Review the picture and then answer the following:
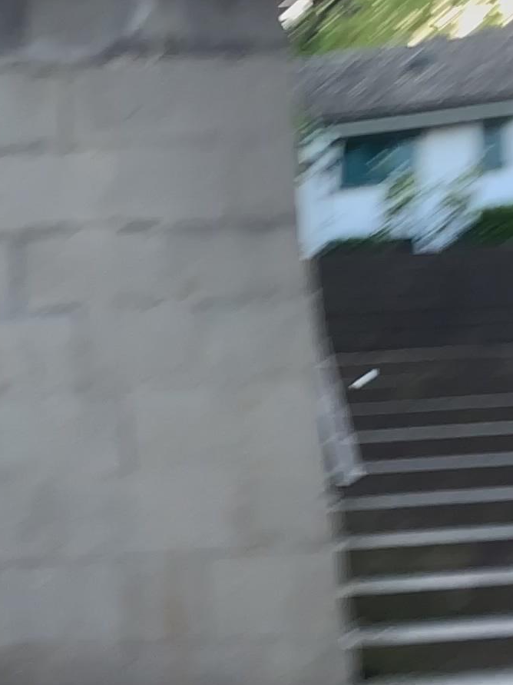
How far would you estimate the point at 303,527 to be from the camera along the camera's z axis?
164 inches

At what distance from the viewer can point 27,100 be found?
4272 mm

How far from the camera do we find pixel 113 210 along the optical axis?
167 inches

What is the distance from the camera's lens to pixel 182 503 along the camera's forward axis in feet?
13.7

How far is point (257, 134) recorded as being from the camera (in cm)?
428

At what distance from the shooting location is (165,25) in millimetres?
4295

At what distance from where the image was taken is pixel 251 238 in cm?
424

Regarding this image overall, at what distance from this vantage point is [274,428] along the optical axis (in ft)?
13.8

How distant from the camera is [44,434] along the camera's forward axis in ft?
13.7
